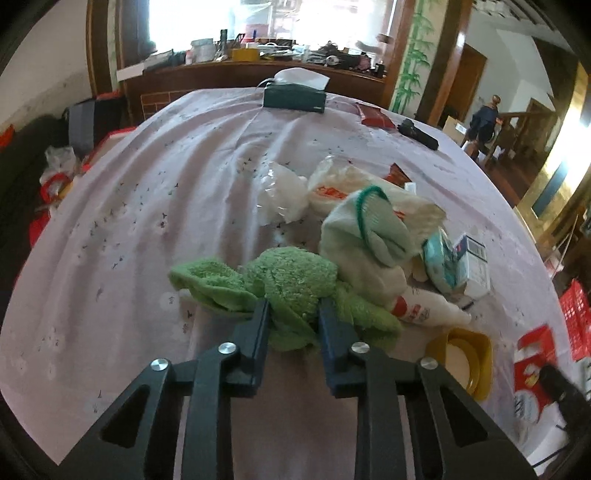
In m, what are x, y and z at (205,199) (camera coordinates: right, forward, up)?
(-0.099, 0.237, 0.052)

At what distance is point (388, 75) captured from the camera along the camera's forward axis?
645 millimetres

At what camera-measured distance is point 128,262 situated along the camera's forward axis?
173 millimetres

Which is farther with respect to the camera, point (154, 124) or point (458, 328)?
point (154, 124)

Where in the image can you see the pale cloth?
(365, 236)

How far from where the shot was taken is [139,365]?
0.12 meters

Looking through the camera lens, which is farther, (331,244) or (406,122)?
(406,122)

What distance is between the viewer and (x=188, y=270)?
0.14 metres

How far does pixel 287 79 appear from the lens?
437mm

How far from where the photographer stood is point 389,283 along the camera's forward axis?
0.476ft

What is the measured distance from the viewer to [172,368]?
0.07 metres

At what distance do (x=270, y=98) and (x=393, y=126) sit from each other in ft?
1.01

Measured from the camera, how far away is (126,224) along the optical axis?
0.655 feet

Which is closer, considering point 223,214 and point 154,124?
point 223,214

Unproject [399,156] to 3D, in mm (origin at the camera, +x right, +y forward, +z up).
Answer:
(200, 377, 171)

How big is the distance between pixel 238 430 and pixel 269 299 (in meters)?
0.10

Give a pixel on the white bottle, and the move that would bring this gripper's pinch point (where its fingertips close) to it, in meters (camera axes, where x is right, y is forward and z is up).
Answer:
(424,308), offset (0.104, 0.024, -0.015)

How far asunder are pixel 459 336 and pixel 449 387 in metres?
0.14

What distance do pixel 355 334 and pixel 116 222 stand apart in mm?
262

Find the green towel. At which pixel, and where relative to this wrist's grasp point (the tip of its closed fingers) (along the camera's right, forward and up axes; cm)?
(291, 280), offset (-0.1, -1.0, 1.6)
